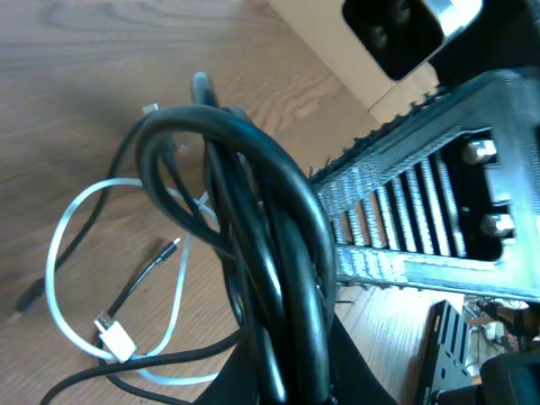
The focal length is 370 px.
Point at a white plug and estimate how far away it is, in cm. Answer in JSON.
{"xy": [115, 338], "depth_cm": 29.0}
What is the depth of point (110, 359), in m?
0.28
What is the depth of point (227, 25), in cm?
69.5
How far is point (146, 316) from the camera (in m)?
0.32
